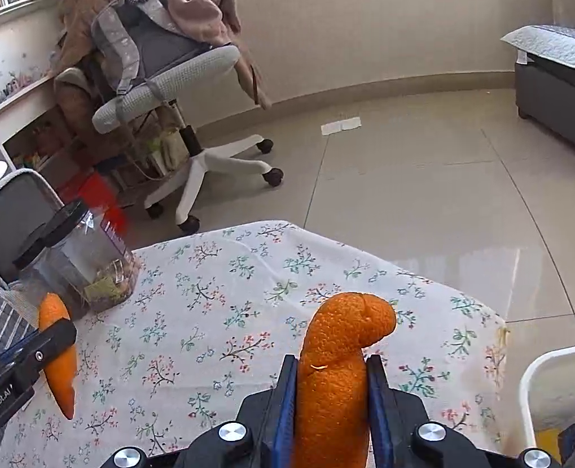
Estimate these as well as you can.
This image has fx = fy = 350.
Query: What's the camera's distance to pixel (440, 85)? (in feet) Answer in a sentence.
Result: Measured from the camera, pixel (440, 85) is 4.8 feet away.
Query: So how far away from us is pixel (86, 176) in this picture? (in feet) Answer in a sentence.
Result: The distance between the camera and pixel (86, 176) comes out to 4.4 feet.
Query: In terms of depth, which comes first from the camera: pixel (313, 60) or pixel (243, 183)? Answer in a sentence.
Result: From the camera's viewpoint, the closer of pixel (313, 60) and pixel (243, 183) is pixel (243, 183).
Query: Depth check: which is nearer the camera, pixel (76, 55) or pixel (237, 92)? Answer in a sentence.
Result: Depth-wise, of pixel (76, 55) and pixel (237, 92), the nearer is pixel (76, 55).
